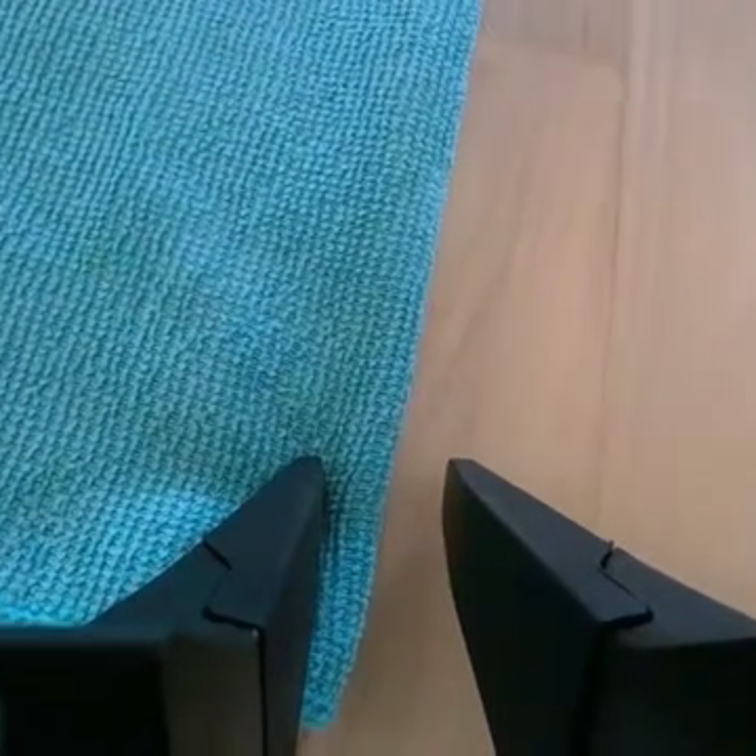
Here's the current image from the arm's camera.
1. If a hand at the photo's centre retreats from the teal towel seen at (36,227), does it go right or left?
Right
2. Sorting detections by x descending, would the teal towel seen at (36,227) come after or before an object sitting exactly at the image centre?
After
